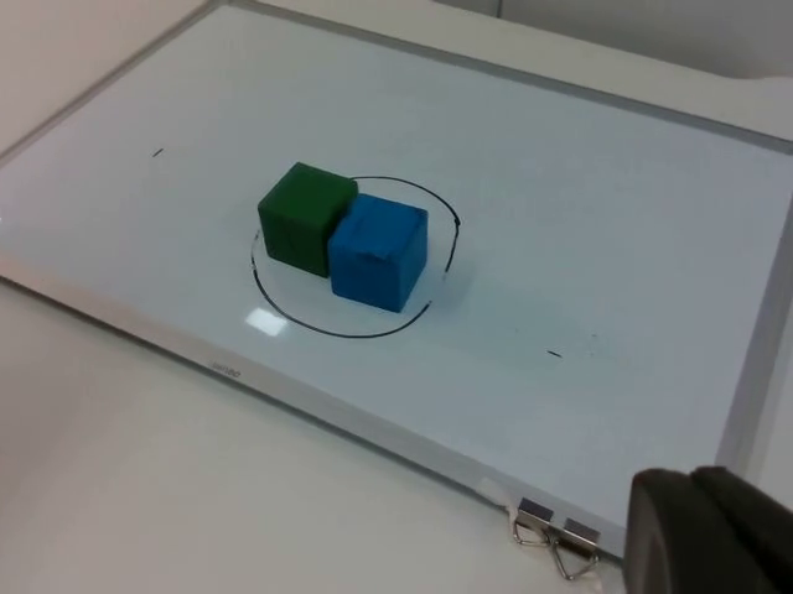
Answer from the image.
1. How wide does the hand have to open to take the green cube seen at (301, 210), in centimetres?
Around 5.1 centimetres, I'd say.
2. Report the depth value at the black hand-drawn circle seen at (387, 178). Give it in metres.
The camera is 0.574 metres from the black hand-drawn circle seen at (387, 178).
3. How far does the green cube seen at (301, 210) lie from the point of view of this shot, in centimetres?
48.1 centimetres or so.
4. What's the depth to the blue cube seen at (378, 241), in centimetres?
The depth is 45.9 centimetres.
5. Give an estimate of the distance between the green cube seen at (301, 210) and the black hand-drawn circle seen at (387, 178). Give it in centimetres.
About 11.3 centimetres.
